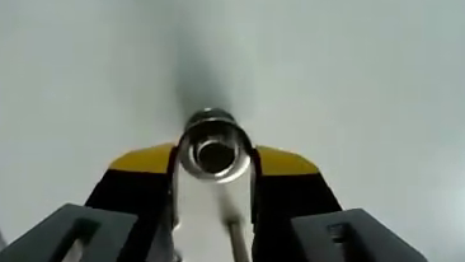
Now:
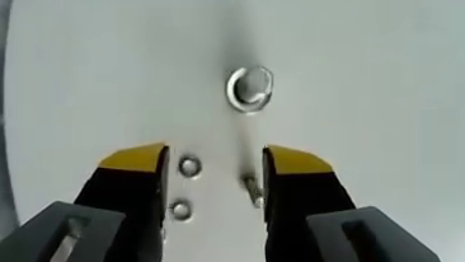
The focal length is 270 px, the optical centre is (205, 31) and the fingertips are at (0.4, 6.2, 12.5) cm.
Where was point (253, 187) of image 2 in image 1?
[237, 232]
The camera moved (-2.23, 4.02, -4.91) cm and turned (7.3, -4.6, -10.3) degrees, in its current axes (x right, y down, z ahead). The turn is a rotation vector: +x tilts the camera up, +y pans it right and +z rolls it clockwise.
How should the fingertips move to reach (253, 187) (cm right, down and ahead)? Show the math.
Same point in image 1: (237, 232)
Lens distortion: too large to triangulate
Depth ≈ 17.8 cm
Right of the camera ≈ 3.6 cm
Down from the camera ≈ 11.8 cm
From the fingertips = (right, down, depth) - fingertips = (3.6, 11.8, 17.8) - (0.4, 6.2, 12.5) = (3.2, 5.6, 5.3) cm
Between the fingers? no
